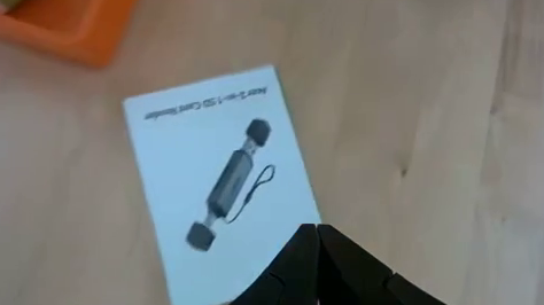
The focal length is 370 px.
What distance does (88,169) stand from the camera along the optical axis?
0.655ft

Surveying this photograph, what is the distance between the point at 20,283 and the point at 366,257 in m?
0.185

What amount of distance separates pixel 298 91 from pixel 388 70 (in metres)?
0.060

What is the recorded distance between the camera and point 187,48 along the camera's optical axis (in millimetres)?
224

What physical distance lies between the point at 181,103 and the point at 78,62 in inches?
2.67

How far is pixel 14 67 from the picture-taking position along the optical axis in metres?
0.208

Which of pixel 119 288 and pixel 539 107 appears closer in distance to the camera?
pixel 119 288

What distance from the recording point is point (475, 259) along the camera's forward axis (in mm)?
216

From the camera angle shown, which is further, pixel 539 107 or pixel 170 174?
pixel 539 107

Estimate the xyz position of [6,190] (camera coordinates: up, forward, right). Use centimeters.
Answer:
(-2.0, 19.2, -13.9)

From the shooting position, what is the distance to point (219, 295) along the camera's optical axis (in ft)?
0.584

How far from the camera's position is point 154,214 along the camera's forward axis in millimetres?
184

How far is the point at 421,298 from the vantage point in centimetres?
6.2

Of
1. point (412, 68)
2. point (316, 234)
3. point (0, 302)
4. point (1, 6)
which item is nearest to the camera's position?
point (316, 234)

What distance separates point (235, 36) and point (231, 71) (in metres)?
0.023

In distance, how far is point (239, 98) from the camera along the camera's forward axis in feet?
0.669

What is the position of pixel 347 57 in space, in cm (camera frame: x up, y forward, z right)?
(5.9, 23.6, 4.7)
